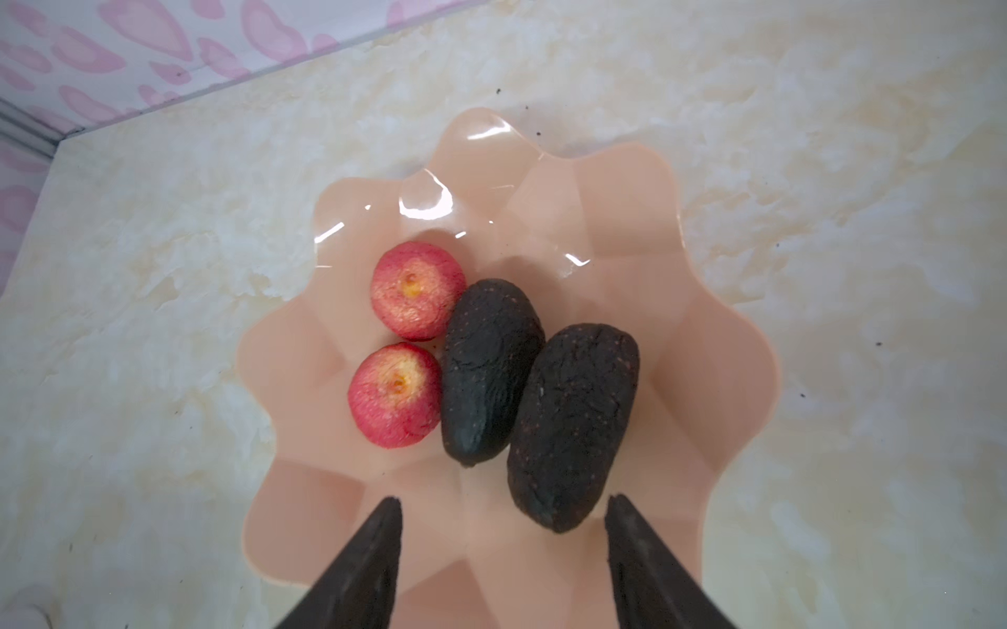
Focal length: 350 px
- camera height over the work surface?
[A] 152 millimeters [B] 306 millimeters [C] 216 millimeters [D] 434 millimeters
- C
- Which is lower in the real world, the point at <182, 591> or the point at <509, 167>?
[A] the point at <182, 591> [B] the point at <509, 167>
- A
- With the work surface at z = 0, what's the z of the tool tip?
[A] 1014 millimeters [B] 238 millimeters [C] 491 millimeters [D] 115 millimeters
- D
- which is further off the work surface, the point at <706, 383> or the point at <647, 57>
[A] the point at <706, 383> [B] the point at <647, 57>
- A
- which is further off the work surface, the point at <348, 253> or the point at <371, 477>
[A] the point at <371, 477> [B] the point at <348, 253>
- B
